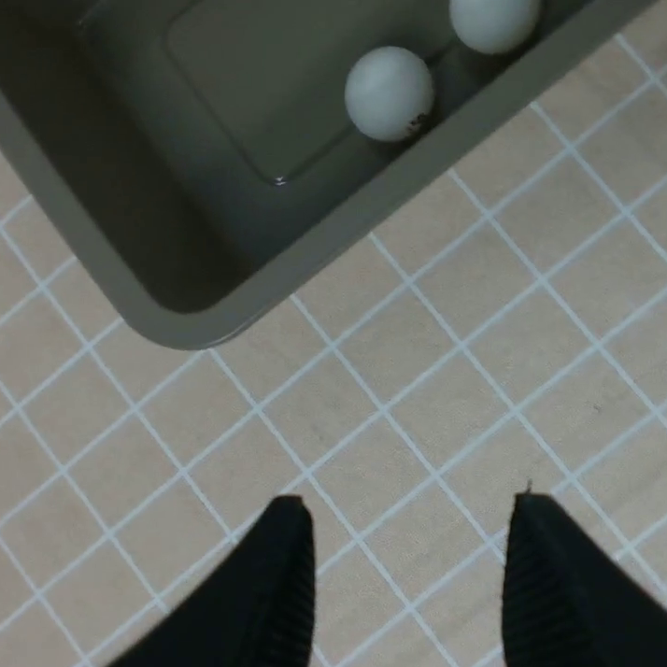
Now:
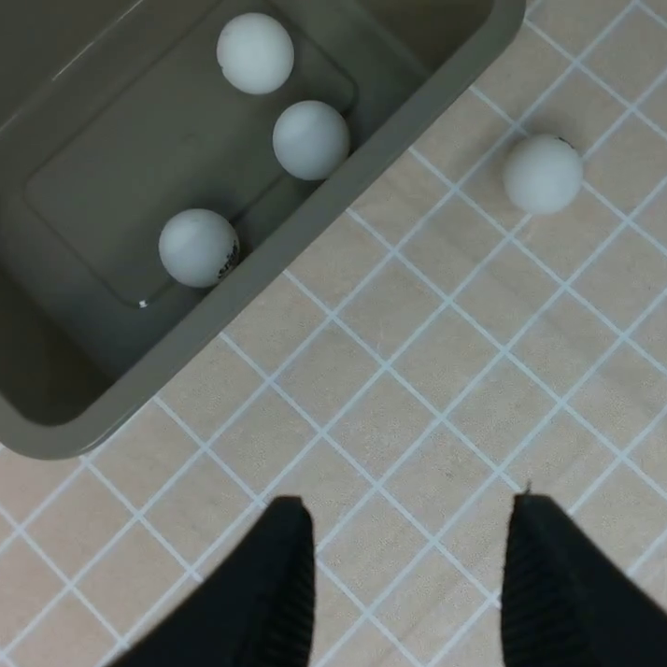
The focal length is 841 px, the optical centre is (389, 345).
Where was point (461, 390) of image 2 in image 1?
[625, 317]
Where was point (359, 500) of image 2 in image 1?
[493, 423]
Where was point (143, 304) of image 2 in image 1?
[280, 181]
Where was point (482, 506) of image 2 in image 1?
[632, 448]
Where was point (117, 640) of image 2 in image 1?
[224, 536]
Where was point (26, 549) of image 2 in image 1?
[140, 430]
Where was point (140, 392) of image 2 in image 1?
[280, 288]
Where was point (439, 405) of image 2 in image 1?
[597, 331]
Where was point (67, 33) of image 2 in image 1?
out of view
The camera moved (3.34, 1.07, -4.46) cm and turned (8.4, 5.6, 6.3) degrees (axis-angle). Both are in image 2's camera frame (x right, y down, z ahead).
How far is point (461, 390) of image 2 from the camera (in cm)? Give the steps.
In image 1: (625, 317)
Lens distortion: small
Corrected for the turn = (625, 317) rotated by (-8.4, -5.6, -6.3) degrees = (541, 419)
Parallax in x = 541 - 461 = 80 px
Pixels from centre = 541 - 389 = 152 px
Depth = (focal length * move right - pixels from centre * move ahead) / parallax = (841 * 3.34 - 152 * (-4.46)) / 80 = (2808.94 - (-677.92)) / 80 = 3486.86 / 80 = 43.6 cm
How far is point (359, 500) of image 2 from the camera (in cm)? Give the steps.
In image 1: (493, 423)
Lens distortion: small
Corrected for the turn = (493, 423) rotated by (-8.4, -5.6, -6.3) degrees = (427, 541)
Parallax in x = 427 - 359 = 68 px
Pixels from centre = 427 - 389 = 38 px
Depth = (focal length * move right - pixels from centre * move ahead) / parallax = (841 * 3.34 - 38 * (-4.46)) / 68 = (2808.94 - (-169.48)) / 68 = 2978.42 / 68 = 43.8 cm
